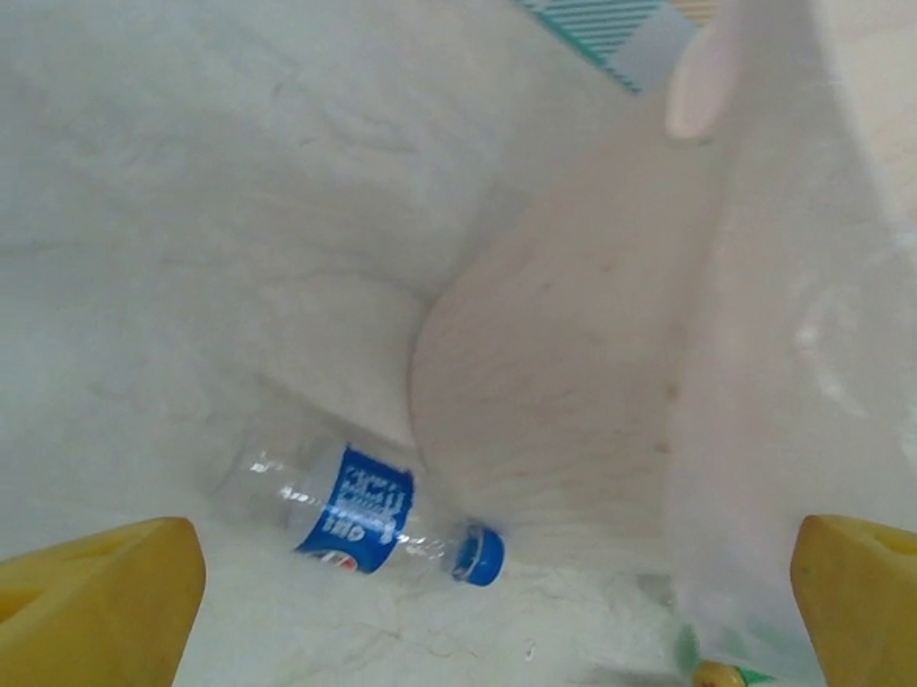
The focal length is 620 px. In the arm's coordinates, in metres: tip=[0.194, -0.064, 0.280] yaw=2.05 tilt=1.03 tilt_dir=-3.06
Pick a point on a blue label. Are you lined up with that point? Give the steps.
Blue label: at (355, 536)
Where the gripper would land if it went straight down: (198, 597)
Error right in the image ≈ 0.056 m
Error up in the image ≈ 0.026 m
Image right, in the arm's axes = (cos(yaw), sin(yaw)) = (cos(2.05), sin(2.05)) = (-0.461, 0.887)
Image up, in the arm's axes = (-sin(yaw), cos(yaw)) = (-0.887, -0.461)
Move = error right · image right + error up · image up = 0.056 · (-0.461, 0.887) + 0.026 · (-0.887, -0.461) = (-0.049, 0.038) m
Goal = tip + move = (0.194, -0.064) + (-0.049, 0.038) = (0.145, -0.026) m
Length of the move = √((-0.049)² + 0.038²) = 0.062 m
Lined up (within 0.02 m)? 0.062 ≥ 0.02, so no
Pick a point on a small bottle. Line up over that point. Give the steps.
Small bottle: at (324, 481)
Where the gripper would land if it went straight down: (198, 597)
Error right in the image ≈ 0.037 m
Error up in the image ≈ 0.049 m
Image right, in the arm's axes = (cos(yaw), sin(yaw)) = (cos(2.05), sin(2.05)) = (-0.461, 0.887)
Image up, in the arm's axes = (-sin(yaw), cos(yaw)) = (-0.887, -0.461)
Move = error right · image right + error up · image up = 0.037 · (-0.461, 0.887) + 0.049 · (-0.887, -0.461) = (-0.061, 0.010) m
Goal = tip + move = (0.194, -0.064) + (-0.061, 0.010) = (0.133, -0.054) m
Length of the move = √((-0.061)² + 0.010²) = 0.062 m
Lined up before moving (within 0.02 m)? 0.062 ≥ 0.02, so no
